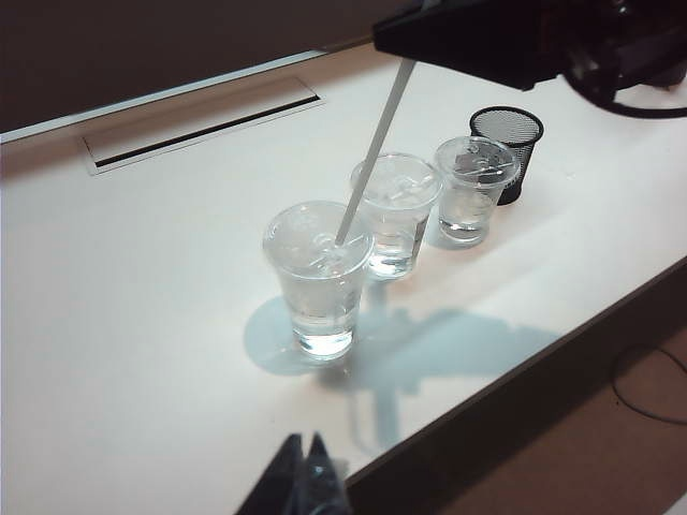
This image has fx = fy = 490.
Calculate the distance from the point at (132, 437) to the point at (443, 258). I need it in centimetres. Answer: approx. 38.5 cm
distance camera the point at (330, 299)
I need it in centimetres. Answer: approx. 41.6 cm
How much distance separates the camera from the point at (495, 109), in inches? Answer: approx. 25.7 in
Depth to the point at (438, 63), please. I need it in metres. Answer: approx. 0.267 m
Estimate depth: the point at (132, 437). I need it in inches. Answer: approx. 17.6 in
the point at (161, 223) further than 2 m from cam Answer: no
